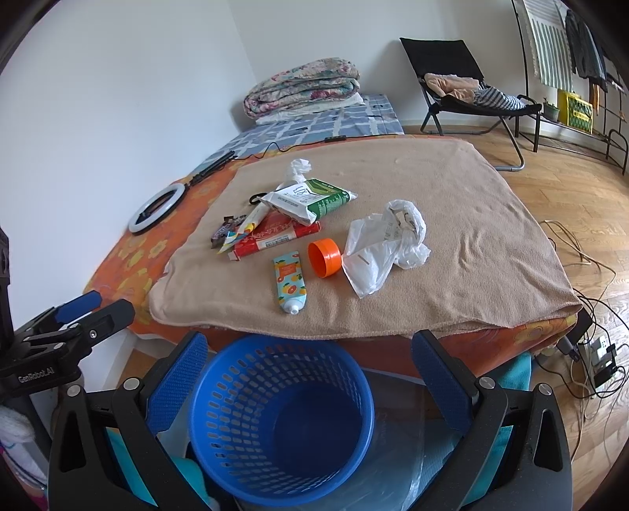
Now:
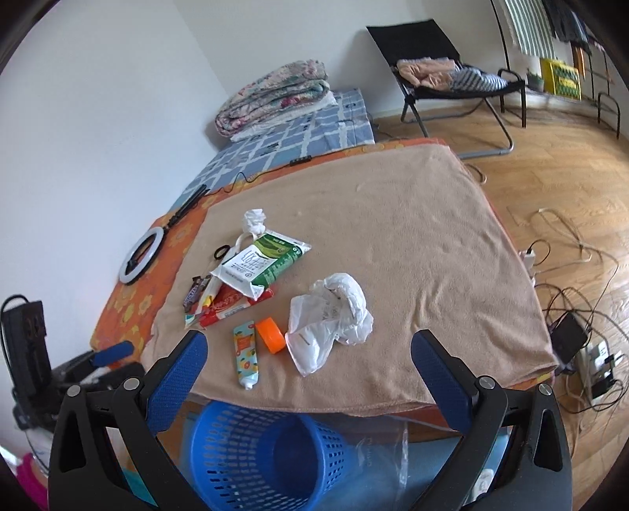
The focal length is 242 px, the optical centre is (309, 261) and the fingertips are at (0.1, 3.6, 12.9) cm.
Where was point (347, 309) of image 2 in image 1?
[409, 231]
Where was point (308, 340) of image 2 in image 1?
[367, 260]
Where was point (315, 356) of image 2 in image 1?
[374, 276]
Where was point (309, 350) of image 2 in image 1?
[369, 269]
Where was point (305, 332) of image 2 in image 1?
[364, 252]
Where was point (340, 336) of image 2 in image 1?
[400, 258]
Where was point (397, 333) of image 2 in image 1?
[448, 265]
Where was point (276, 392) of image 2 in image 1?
[327, 317]
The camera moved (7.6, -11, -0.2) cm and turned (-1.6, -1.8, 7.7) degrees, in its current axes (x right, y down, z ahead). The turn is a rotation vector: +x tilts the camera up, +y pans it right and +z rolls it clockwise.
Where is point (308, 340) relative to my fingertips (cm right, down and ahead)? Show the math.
Match in image 1: (367, 260)
Lens distortion: small
Without the rotation = (367, 260) rotated by (1.6, 1.8, -7.7) degrees = (374, 245)
Disparity in y = 245 - 340 = -95 px
Pixels from centre = 245 - 261 = -16 px
Depth = (focal length * move down - pixels from centre * move ahead) / disparity = (242 * (-11) - (-16) * (-0.2)) / (-95) = (-2662 - 3.2) / (-95) = -2665.2 / (-95) = 28.1 cm
Right of the camera: about -0.2 cm
Down from the camera: about 9.6 cm
Offset = (right, down, depth) - fingertips = (-0.2, 9.6, 28.1) - (0.1, 3.6, 12.9) = (-0.3, 6.0, 15.2) cm
Between the fingers? no
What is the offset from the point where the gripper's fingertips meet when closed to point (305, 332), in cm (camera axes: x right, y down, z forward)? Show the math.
Match in image 1: (364, 252)
Lens distortion: small
Without the rotation = (364, 252) rotated by (1.6, 1.8, -7.7) degrees = (370, 237)
Disparity in y = 237 - 332 = -95 px
Pixels from centre = 237 - 261 = -24 px
Depth = (focal length * move down - pixels from centre * move ahead) / disparity = (242 * (-11) - (-24) * (-0.2)) / (-95) = (-2662 - 4.8) / (-95) = -2666.8 / (-95) = 28.1 cm
Right of the camera: about -0.5 cm
Down from the camera: about 8.5 cm
Offset = (right, down, depth) - fingertips = (-0.5, 8.5, 28.1) - (0.1, 3.6, 12.9) = (-0.6, 4.9, 15.2) cm
Between the fingers? no
